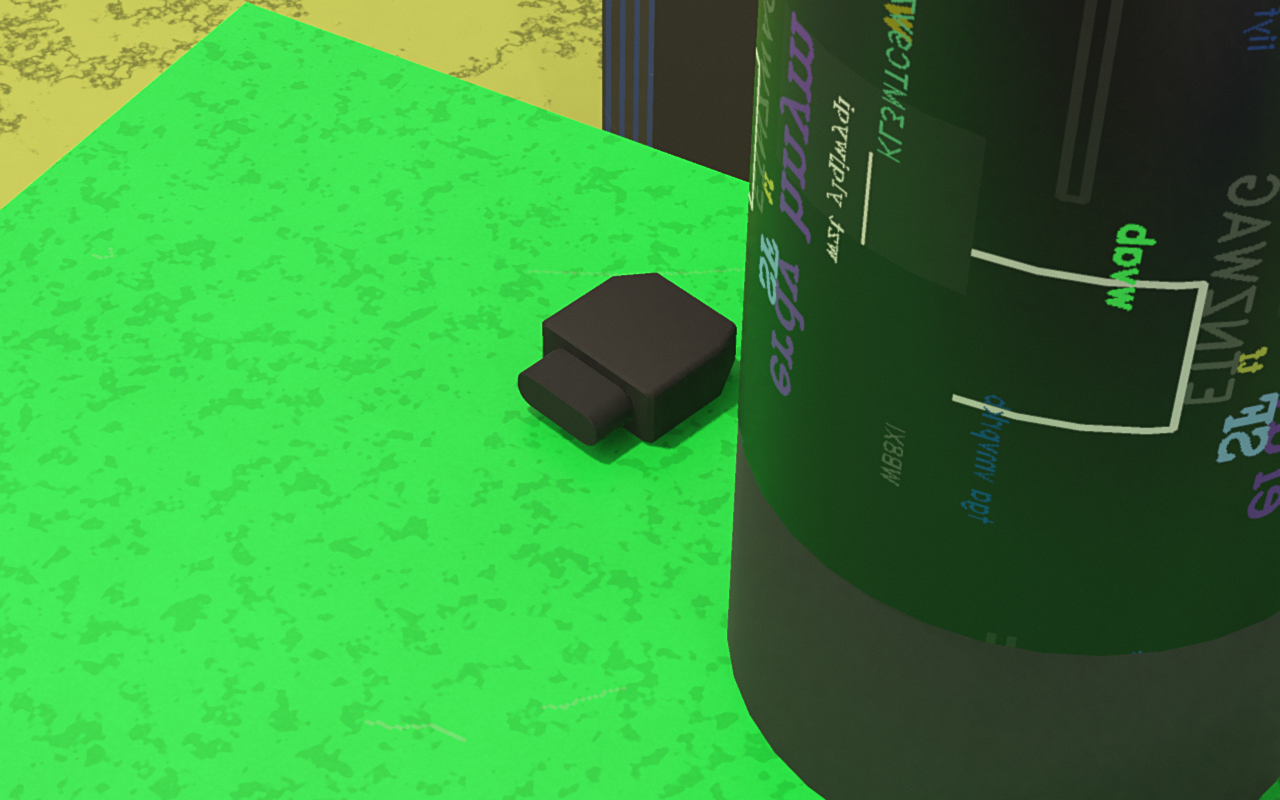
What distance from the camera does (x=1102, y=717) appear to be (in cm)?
29.2

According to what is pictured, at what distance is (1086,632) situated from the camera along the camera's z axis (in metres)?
0.282

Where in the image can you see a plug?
[630,359]

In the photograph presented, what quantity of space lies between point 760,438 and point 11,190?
166.9 centimetres

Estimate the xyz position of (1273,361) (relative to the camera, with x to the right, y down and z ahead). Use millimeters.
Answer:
(63, -4, 257)

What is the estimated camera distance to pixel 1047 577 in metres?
0.276

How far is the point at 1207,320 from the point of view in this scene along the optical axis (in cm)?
25.1

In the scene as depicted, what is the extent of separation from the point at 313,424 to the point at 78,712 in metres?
0.058

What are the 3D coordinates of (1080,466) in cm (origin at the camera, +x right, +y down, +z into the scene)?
(4.5, 0.7, 26.5)

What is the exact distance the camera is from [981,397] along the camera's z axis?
0.262 meters

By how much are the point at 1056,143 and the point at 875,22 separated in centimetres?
2.0

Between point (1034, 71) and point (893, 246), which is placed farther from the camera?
point (893, 246)

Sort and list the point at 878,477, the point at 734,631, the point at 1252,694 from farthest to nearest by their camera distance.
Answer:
the point at 734,631 > the point at 1252,694 > the point at 878,477

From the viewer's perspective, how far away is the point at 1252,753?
0.309 meters

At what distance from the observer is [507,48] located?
6.642ft

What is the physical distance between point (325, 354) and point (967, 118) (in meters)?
0.157

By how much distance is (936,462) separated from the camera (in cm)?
27.1

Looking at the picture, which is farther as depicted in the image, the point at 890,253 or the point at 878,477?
the point at 878,477
